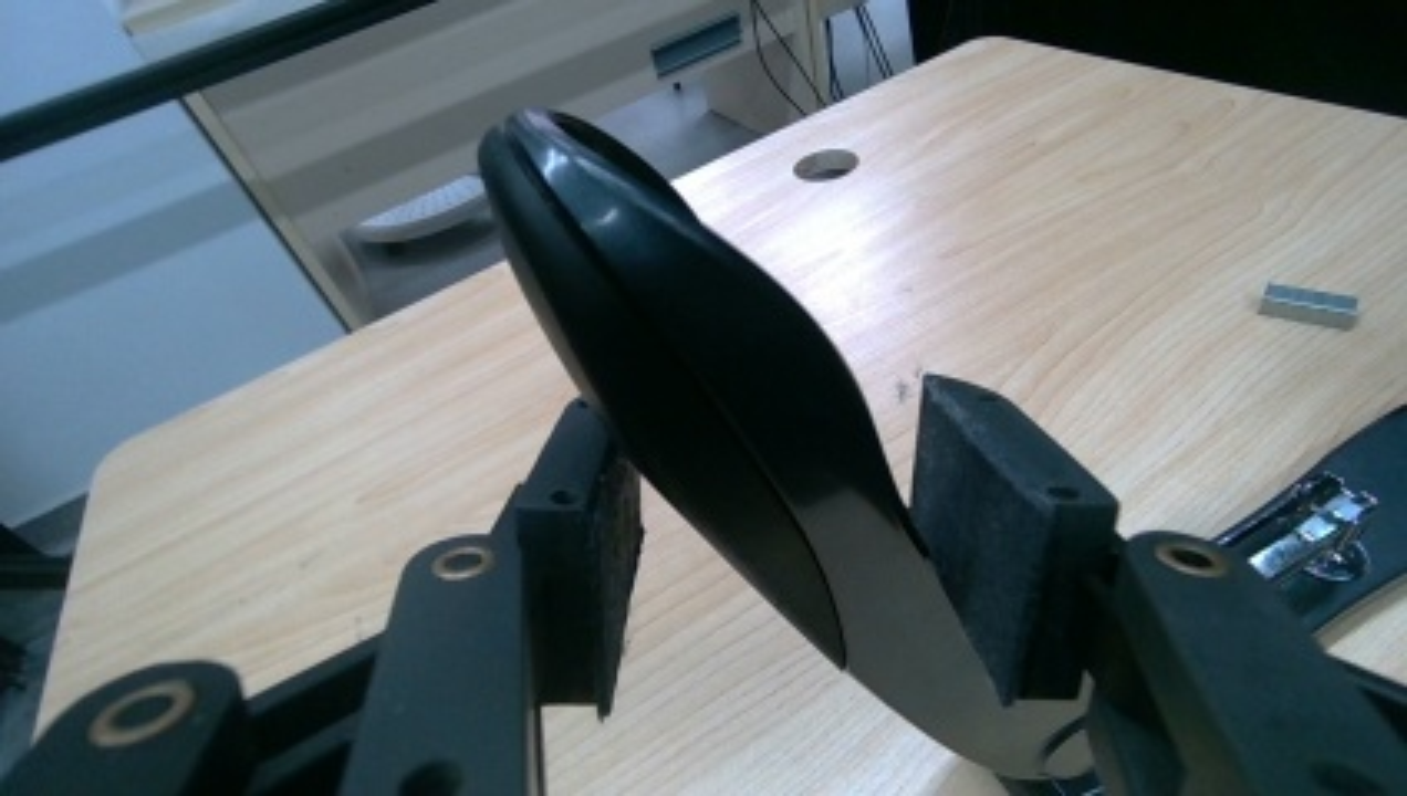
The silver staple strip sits 33.2 cm from the camera.
